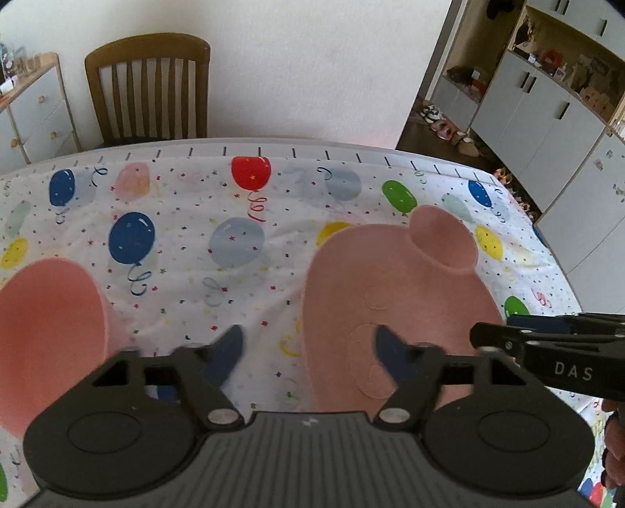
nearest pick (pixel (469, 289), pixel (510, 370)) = Pixel (510, 370).
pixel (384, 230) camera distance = 22.8cm.
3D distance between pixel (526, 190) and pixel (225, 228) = 215.3cm.
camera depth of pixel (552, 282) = 27.6cm.
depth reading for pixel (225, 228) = 23.4cm.
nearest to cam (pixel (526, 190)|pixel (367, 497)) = Pixel (367, 497).
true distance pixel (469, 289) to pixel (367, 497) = 21.6cm.
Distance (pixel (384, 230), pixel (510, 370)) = 16.8cm.
